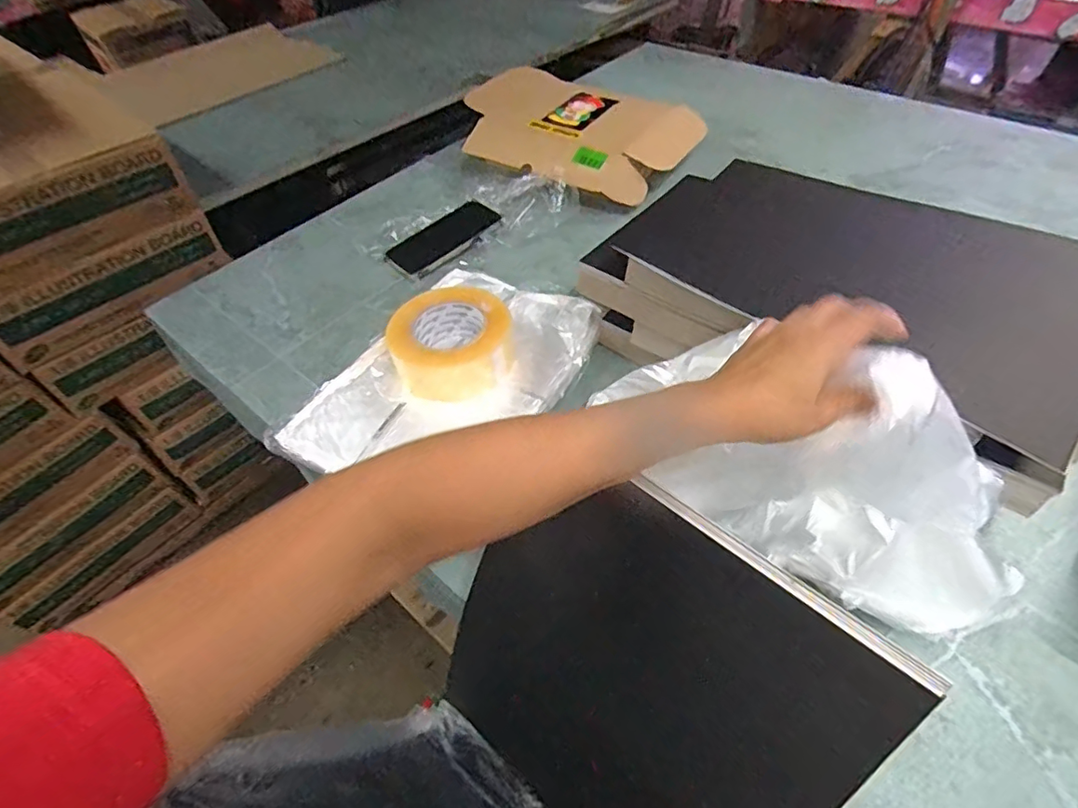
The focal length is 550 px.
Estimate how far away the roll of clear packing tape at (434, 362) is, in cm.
59.4
